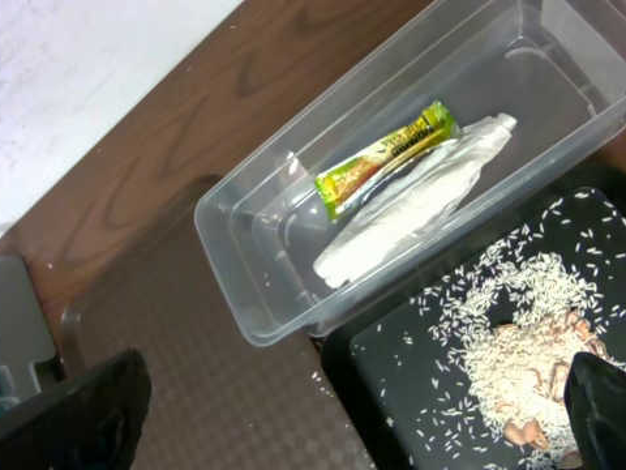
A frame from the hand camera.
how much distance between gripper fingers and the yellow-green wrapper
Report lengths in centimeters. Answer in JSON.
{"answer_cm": 29.1}

